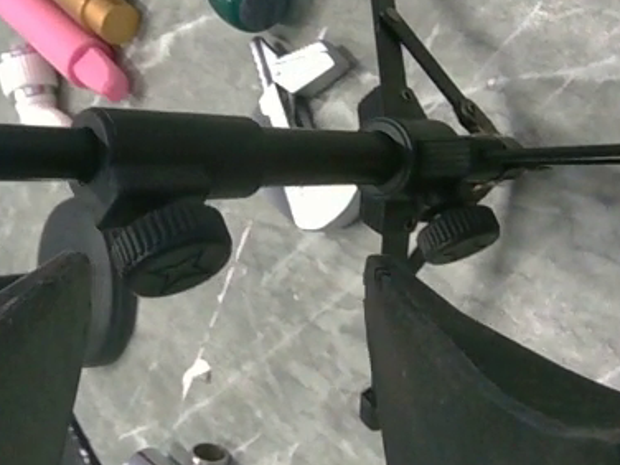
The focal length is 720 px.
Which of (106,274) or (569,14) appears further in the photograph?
(106,274)

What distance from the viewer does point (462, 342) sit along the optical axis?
0.097 metres

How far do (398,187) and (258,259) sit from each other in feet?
0.504

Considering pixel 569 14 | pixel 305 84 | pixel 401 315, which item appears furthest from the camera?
pixel 305 84

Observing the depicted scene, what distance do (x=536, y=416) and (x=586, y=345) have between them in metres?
0.179

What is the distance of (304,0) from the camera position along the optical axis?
12.19 inches

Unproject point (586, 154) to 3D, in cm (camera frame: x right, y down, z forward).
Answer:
(7.7, -2.2, 20.7)

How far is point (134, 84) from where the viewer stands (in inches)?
16.26

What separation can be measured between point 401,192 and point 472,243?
3.1cm

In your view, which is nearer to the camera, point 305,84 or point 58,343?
point 58,343

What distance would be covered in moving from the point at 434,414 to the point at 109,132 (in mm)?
86

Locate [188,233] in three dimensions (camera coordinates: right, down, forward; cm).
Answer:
(-2.3, 0.0, 13.5)

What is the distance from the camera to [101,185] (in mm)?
140

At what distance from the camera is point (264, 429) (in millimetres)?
346

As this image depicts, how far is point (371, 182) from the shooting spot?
0.644 ft

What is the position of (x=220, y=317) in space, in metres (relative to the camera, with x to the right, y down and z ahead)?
(-0.046, 0.043, 0.366)

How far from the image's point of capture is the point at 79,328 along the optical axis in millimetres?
131

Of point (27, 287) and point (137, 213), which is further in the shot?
point (137, 213)

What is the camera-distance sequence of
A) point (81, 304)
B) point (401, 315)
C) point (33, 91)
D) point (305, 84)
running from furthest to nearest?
point (33, 91) → point (305, 84) → point (81, 304) → point (401, 315)

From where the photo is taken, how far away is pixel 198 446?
1.202 feet

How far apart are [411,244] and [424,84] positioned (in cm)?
7.5

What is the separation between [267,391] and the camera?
34.1cm

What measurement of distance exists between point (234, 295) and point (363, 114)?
160 millimetres
